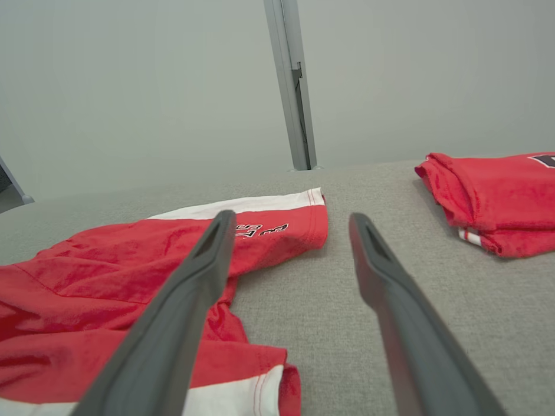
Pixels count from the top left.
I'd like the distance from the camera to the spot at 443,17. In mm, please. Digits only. 551
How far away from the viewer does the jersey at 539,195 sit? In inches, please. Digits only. 10.1
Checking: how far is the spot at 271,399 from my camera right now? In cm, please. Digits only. 15.4
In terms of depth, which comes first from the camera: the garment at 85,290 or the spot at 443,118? garment at 85,290
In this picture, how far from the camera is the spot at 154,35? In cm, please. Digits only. 68.9
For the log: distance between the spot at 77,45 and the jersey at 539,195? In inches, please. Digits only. 38.9
